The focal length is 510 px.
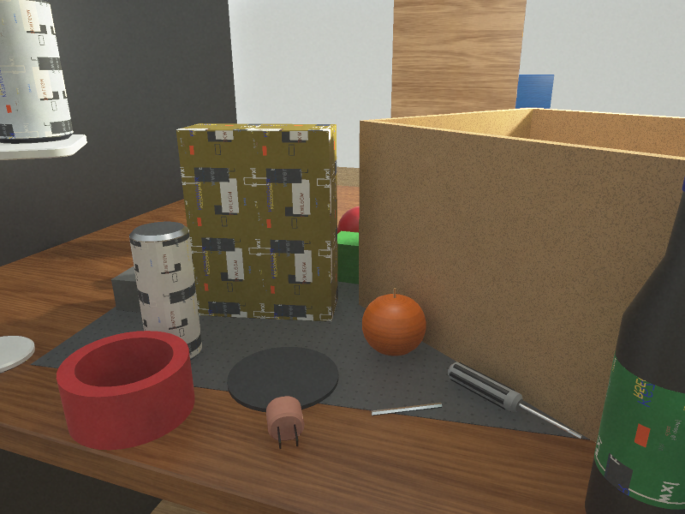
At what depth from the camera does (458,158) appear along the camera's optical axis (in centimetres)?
45.3

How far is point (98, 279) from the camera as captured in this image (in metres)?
0.715

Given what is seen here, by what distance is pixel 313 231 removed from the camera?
0.554 meters

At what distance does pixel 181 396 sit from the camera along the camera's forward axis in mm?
417

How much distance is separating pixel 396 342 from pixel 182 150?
0.973 feet

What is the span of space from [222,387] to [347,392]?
114 mm

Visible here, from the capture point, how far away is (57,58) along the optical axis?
0.462 metres

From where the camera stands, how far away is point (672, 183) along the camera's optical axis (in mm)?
315

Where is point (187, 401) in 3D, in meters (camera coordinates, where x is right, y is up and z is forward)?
(-0.129, -0.120, 0.428)

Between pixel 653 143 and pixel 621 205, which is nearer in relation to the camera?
pixel 621 205

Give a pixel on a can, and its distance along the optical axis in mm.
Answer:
(167,281), 471 mm

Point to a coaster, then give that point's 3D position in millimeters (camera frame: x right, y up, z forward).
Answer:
[282, 377], at (-55, -112, 477)

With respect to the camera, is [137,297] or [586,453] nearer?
[586,453]

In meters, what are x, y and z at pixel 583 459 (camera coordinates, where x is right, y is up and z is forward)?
(0.179, -0.150, 0.381)

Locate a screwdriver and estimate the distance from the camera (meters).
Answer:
(495, 391), 0.436 meters

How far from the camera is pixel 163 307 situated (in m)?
0.478

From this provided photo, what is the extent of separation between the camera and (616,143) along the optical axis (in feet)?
2.038

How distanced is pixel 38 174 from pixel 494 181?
0.718m

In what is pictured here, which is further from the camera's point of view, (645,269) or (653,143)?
(653,143)

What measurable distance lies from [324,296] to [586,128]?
39.4 cm
